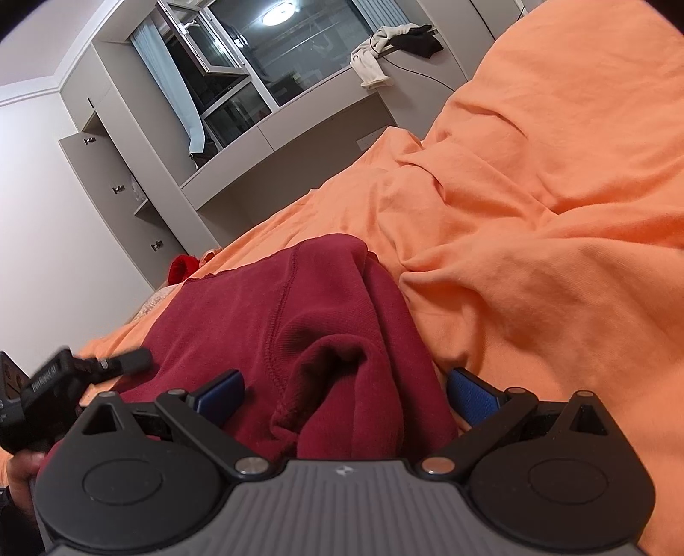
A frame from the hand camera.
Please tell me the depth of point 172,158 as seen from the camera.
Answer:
1833 mm
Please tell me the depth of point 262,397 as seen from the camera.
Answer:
127 mm
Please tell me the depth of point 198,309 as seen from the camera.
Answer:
206 mm
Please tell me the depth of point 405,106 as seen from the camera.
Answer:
1418 mm
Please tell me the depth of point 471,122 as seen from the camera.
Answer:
272 mm
